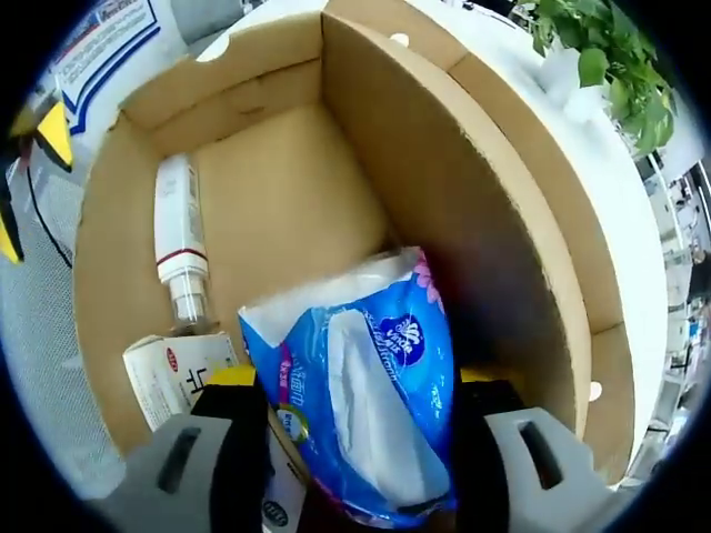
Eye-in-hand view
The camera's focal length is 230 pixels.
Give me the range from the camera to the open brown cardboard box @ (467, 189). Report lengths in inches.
2.7 in

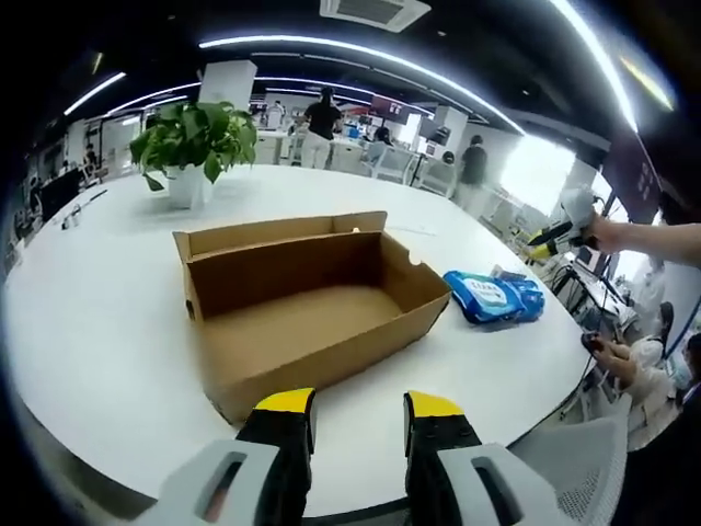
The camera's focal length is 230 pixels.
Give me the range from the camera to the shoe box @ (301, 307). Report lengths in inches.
12.3 in

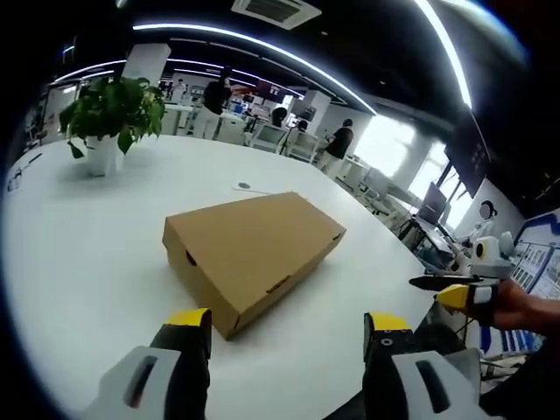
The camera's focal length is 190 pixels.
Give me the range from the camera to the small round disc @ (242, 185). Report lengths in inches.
22.4 in

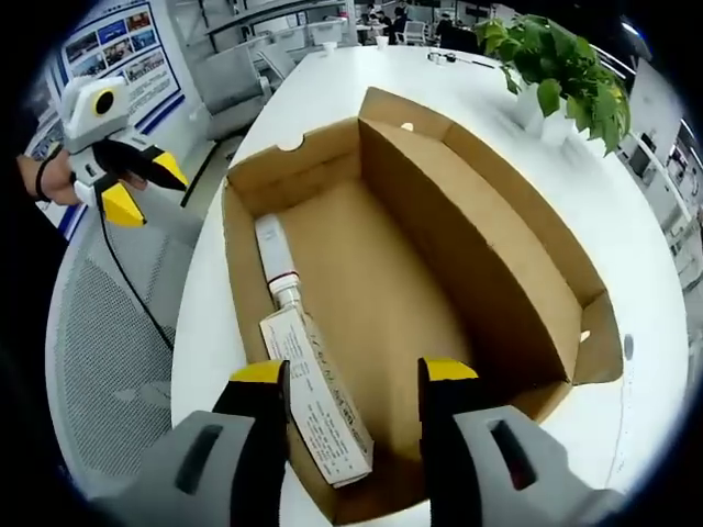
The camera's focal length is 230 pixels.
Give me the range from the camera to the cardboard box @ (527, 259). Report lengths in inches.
5.3 in

